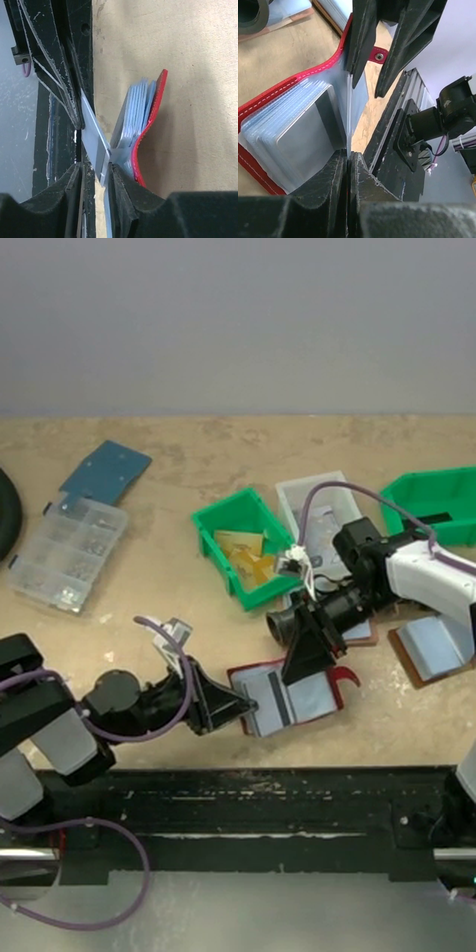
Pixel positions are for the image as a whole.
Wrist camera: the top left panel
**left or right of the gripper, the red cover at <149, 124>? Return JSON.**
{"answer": "right"}

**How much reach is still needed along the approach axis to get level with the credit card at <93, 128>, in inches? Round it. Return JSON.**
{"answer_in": 2}

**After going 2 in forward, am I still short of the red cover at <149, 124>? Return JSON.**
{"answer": false}

